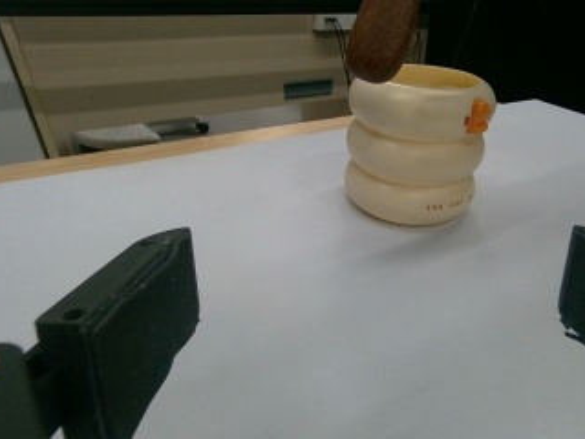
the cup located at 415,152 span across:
0.09 metres.
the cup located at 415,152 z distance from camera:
0.26 metres.
